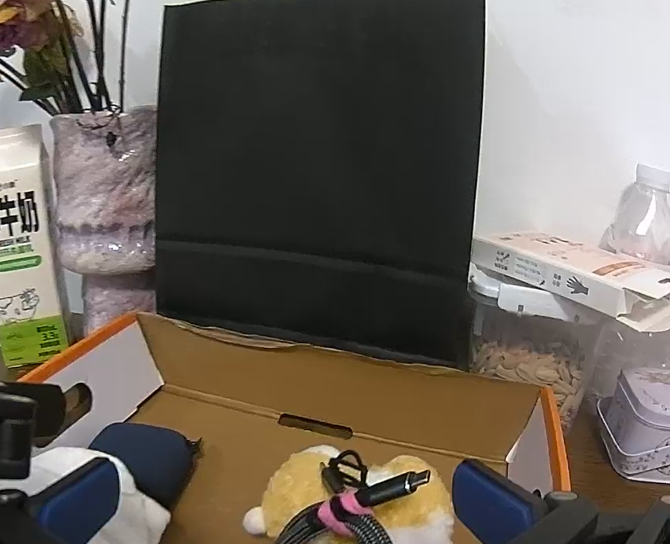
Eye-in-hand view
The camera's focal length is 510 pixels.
Please tell me the depth of the surface at (611,505) as seen from the camera. Report lengths in cm.
Answer:
Close to 29.6 cm.
Where along the depth axis is the surface at (426,346), counting from the camera? Report lengths in cm.
Answer:
It's about 36.3 cm away.
Tell which is farther away: the surface at (363,38) or the surface at (235,390).
Answer:
The more distant is the surface at (235,390).
Please tell me the depth of the surface at (250,362) as seen from the camera. Report lengths in cm.
Answer:
The depth is 37.9 cm.
